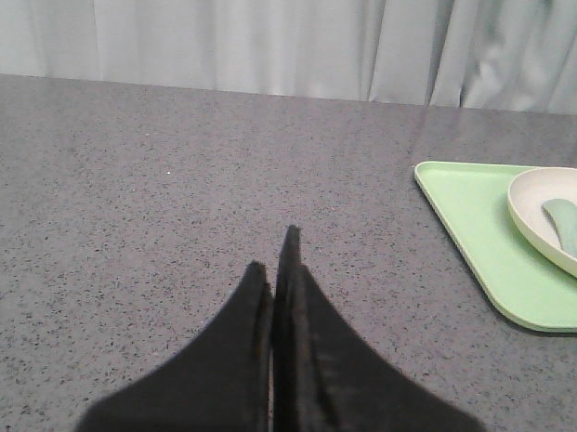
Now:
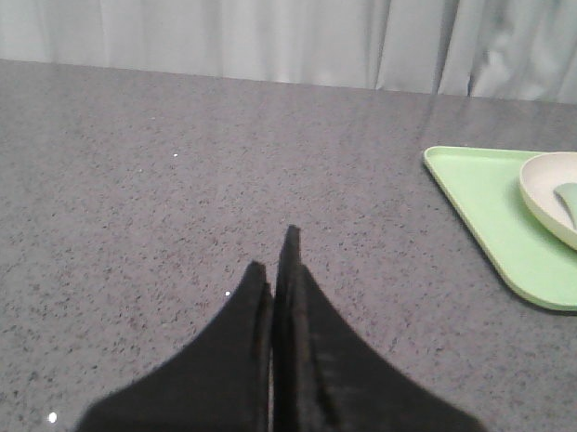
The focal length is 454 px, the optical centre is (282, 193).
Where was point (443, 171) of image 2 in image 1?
[433, 187]
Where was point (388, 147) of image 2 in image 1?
[380, 162]
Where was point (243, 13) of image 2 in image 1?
[236, 27]
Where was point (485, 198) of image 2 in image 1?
[474, 215]
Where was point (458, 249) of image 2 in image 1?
[446, 269]
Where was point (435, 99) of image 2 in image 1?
[427, 111]
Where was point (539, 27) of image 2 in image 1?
[530, 39]
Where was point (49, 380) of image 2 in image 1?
[41, 413]
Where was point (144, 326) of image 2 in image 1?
[136, 355]
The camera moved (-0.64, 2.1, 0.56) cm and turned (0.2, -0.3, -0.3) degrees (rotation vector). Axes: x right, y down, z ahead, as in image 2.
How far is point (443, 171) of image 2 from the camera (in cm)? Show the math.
Match in image 1: (433, 187)
Lens distortion: small
Without the rotation = (433, 187) rotated by (-0.2, 0.3, 0.3) degrees = (436, 189)
Parallax in y = 189 - 171 = 18 px
Pixels from centre = 189 - 193 = -4 px
Depth = (focal length * move down - pixels from centre * move ahead) / parallax = (454 * 2.1 - (-4) * 0.56) / 18 = (953.4 - (-2.24)) / 18 = 955.64 / 18 = 53.1 cm
